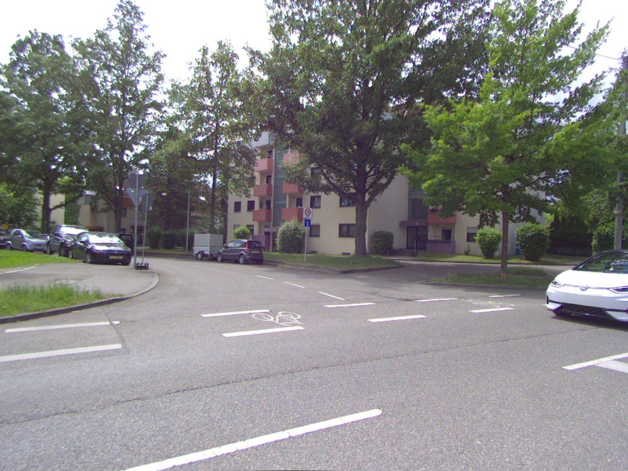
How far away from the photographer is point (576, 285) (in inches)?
350

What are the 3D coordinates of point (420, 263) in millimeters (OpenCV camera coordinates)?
(6531, 1644, 24191)

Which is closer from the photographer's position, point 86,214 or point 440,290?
point 440,290

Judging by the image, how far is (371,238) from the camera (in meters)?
34.2

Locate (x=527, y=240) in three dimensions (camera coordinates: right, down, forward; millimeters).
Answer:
(15535, 335, 28985)

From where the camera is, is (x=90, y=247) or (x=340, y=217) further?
(x=340, y=217)

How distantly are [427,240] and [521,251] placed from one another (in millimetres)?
7935

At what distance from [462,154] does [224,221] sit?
4192cm

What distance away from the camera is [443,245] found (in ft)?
114

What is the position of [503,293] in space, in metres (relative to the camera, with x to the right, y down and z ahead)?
(5.85, 1.73, 12.25)

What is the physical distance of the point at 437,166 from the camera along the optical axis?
58.5ft

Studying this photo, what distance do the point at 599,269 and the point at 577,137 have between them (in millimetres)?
5707

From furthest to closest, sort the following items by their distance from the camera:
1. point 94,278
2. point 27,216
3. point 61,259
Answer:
point 27,216
point 61,259
point 94,278

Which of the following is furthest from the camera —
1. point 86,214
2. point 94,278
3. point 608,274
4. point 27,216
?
point 27,216

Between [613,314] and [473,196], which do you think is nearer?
[613,314]

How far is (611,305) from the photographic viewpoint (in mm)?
8462

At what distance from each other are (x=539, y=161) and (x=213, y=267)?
1409 cm

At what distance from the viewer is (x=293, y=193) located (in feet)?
133

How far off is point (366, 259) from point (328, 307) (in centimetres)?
1478

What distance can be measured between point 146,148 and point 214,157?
10435 mm

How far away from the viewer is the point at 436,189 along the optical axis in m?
15.1

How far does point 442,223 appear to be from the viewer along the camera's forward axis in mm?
36128

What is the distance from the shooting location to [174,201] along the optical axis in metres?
44.3
